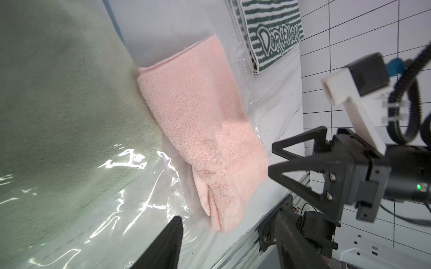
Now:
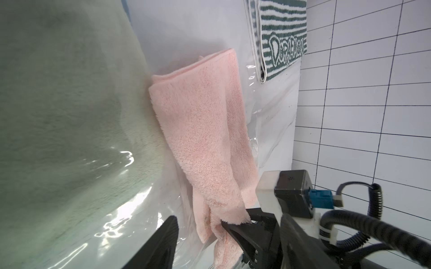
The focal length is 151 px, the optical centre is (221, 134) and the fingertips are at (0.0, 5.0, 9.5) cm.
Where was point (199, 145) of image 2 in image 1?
[185, 124]
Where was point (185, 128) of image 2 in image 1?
[171, 110]
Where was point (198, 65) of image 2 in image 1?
[180, 54]
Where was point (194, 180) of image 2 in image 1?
[185, 154]
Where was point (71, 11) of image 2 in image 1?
[73, 37]
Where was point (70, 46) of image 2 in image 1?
[75, 61]
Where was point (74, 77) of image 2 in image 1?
[80, 83]
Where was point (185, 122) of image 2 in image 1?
[171, 105]
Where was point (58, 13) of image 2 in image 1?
[66, 40]
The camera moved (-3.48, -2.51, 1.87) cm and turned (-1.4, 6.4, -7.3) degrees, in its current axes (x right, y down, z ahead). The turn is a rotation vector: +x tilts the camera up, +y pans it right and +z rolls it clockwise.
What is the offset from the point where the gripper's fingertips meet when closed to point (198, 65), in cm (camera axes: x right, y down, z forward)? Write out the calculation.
In image 1: (180, 54)
Lens distortion: small
Without the rotation = (180, 54) rotated by (1.4, -6.4, 7.3) degrees = (172, 40)
Parallax in x = 172 - 198 = -26 px
Pixels from centre = 172 - 221 = -49 px
Depth = (focal length · move right - pixels from centre · move ahead) / parallax = (151 · (-3.48) - (-49) · 1.87) / (-26) = (-525.48 - (-91.63)) / (-26) = -433.85 / (-26) = 16.7 cm
Right of the camera ≈ -2.5 cm
Down from the camera ≈ -7.2 cm
From the fingertips = (right, down, depth) - fingertips = (-2.5, -7.2, 16.7) - (0.0, 5.0, 9.5) = (-2.5, -12.2, 7.2) cm
If I closed now, would that point be between the fingertips? no
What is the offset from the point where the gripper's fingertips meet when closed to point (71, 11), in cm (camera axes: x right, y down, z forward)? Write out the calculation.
In image 1: (73, 37)
Lens distortion: small
Without the rotation = (73, 37) rotated by (1.4, -6.4, 7.3) degrees = (49, -3)
Parallax in x = 49 - 71 = -22 px
Pixels from centre = 49 - 221 = -172 px
Depth = (focal length · move right - pixels from centre · move ahead) / parallax = (151 · (-3.48) - (-172) · 1.87) / (-22) = (-525.48 - (-321.64)) / (-22) = -203.84 / (-22) = 9.3 cm
Right of the camera ≈ -9.3 cm
Down from the camera ≈ -7.1 cm
From the fingertips = (right, down, depth) - fingertips = (-9.3, -7.1, 9.3) - (0.0, 5.0, 9.5) = (-9.3, -12.1, -0.2) cm
If I closed now, would that point be between the fingertips? no
